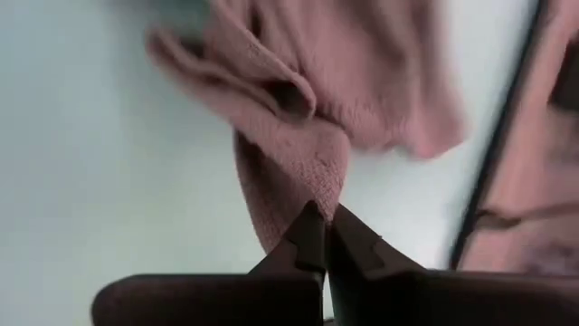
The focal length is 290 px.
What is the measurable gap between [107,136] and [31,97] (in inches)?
1.61

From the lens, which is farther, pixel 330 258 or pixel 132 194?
pixel 132 194

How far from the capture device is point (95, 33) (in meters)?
0.168

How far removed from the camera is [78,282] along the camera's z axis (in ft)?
0.630

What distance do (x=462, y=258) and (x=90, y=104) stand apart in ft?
1.661

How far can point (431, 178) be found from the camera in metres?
0.383

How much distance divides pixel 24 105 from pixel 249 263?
0.190m

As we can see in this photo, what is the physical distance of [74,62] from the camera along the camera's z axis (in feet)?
0.545

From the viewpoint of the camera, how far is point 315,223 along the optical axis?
8.3 centimetres

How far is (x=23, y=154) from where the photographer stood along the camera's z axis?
6.38 inches

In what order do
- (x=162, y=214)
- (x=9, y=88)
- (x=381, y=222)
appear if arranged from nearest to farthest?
(x=9, y=88) → (x=162, y=214) → (x=381, y=222)

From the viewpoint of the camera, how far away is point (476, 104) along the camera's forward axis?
390mm

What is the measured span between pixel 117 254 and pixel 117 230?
0.060ft

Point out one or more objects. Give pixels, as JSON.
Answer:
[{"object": "towel", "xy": [303, 177]}]

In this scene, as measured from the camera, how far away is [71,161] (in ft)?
0.578

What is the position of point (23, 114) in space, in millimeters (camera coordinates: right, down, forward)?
(-146, -27, 158)

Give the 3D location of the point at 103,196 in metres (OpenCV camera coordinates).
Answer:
(-0.122, 0.021, 0.190)

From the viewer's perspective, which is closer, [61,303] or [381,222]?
[61,303]
